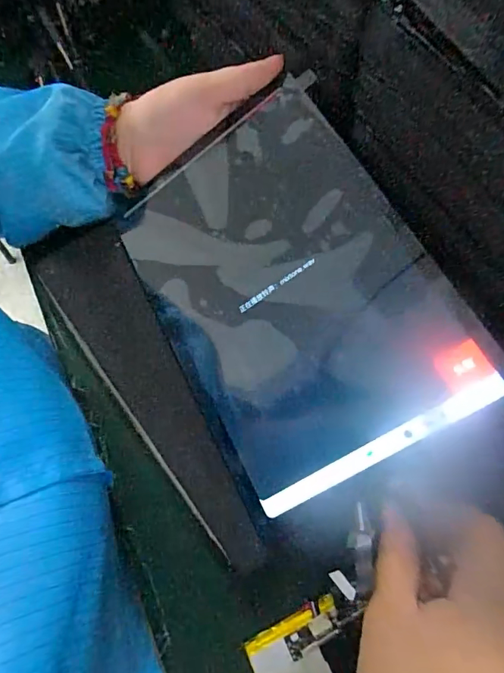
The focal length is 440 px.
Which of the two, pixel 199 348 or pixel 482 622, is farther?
pixel 199 348

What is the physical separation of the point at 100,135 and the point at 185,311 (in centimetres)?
13.3

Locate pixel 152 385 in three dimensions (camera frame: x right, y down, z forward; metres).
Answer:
(-0.063, 0.030, 0.272)

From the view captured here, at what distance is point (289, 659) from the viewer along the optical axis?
8.78 inches

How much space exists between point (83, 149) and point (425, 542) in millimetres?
302

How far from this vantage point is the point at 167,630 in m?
0.23

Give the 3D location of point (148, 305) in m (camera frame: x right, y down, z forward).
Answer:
(-0.069, -0.021, 0.289)

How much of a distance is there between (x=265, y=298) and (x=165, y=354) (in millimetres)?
72

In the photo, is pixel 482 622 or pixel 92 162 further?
pixel 92 162

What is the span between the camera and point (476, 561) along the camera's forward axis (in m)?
0.17

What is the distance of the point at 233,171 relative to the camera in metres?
0.29

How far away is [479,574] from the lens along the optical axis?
172mm

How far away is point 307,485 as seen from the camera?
0.23 meters

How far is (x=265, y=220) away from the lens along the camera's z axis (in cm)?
27.3

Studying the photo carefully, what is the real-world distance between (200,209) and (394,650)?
0.834 ft

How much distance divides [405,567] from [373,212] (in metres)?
0.18

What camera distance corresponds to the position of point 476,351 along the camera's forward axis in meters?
0.21

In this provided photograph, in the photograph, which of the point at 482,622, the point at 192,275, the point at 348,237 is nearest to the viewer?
the point at 482,622

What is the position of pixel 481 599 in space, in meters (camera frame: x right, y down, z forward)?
(0.089, 0.102, 0.167)

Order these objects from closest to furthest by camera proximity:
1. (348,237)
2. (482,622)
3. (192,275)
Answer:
(482,622)
(348,237)
(192,275)

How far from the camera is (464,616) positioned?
0.17m

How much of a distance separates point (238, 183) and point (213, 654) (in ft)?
0.91

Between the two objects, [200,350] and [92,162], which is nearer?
[200,350]
